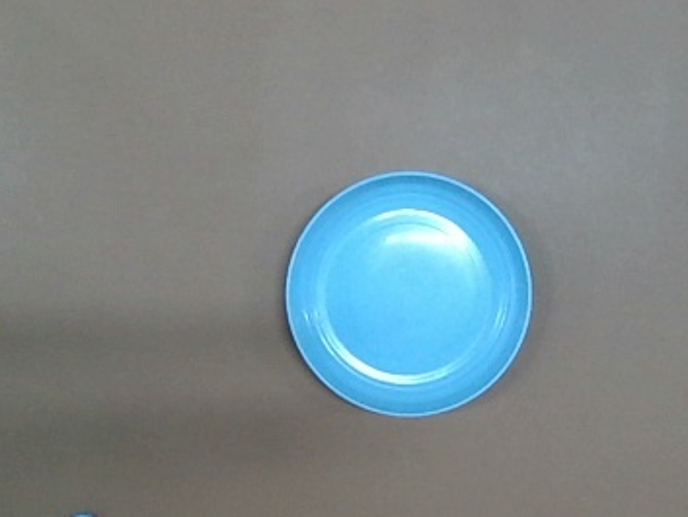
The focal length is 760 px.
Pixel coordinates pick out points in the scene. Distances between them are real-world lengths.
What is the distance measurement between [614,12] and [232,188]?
344mm

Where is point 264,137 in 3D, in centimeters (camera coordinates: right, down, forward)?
(-6.5, -9.9, 62.7)

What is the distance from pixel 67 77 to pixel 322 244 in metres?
0.249

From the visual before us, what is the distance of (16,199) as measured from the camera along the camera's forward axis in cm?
63.9

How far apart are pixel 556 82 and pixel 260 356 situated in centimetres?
33.3

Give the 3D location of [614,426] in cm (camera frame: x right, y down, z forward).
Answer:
(23.0, 14.2, 62.2)

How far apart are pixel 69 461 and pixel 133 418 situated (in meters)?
0.067

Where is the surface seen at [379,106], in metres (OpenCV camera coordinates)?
(0.029, -0.124, 0.621)

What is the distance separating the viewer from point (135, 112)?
63.1 cm

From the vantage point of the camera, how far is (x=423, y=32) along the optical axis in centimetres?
61.6

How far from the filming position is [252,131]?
24.68 inches

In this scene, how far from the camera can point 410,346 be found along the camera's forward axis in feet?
2.037

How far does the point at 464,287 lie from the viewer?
2.025 feet

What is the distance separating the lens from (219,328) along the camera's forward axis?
635 millimetres

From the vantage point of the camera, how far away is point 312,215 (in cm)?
62.7

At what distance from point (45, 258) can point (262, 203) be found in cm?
18.5

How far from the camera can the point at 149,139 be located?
63.1 cm

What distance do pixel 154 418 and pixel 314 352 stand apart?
0.150 m
